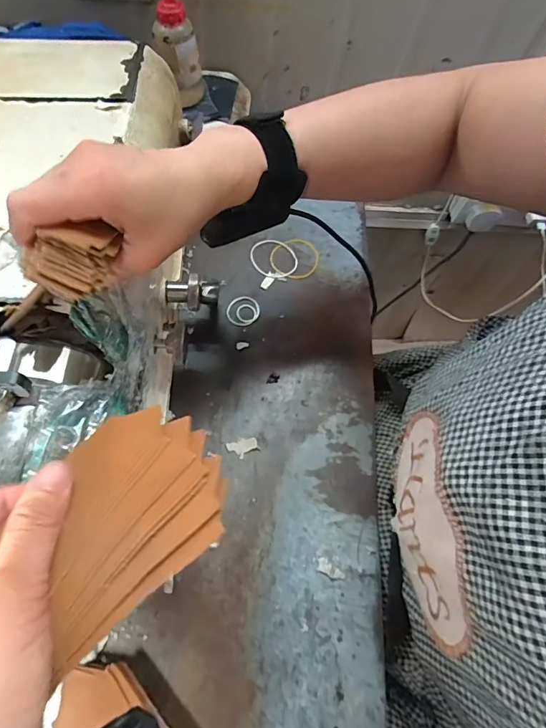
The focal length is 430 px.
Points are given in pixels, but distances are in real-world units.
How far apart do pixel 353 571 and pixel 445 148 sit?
314 millimetres

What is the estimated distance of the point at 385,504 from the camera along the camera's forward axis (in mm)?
370

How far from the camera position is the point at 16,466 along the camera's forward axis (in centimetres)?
22.0

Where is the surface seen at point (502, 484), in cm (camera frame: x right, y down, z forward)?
(10.1, 5.1, 20.8)

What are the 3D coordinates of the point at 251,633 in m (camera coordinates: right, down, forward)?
(-0.017, 0.183, 0.326)

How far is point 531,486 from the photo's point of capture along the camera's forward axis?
199mm

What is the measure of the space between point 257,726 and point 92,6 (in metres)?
0.78

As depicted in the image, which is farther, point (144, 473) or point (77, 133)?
point (77, 133)

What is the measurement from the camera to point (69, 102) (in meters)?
0.35

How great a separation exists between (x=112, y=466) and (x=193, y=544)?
5.3 cm

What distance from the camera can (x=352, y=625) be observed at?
0.34 m

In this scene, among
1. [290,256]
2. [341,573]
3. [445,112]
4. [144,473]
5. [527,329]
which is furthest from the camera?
[290,256]

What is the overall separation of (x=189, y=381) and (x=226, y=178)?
0.20m

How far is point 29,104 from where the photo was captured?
13.42 inches

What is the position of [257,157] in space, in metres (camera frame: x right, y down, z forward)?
(-0.010, -0.127, 0.250)

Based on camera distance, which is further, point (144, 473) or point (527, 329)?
point (527, 329)

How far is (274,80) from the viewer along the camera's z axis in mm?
619

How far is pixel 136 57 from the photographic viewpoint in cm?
38.6

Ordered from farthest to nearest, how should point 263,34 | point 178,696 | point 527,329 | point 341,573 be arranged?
1. point 263,34
2. point 341,573
3. point 178,696
4. point 527,329

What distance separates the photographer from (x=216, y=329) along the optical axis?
1.402 ft

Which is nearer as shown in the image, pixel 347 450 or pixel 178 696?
pixel 178 696

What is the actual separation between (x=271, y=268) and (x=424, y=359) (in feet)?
0.59

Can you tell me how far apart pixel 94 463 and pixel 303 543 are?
0.20 m
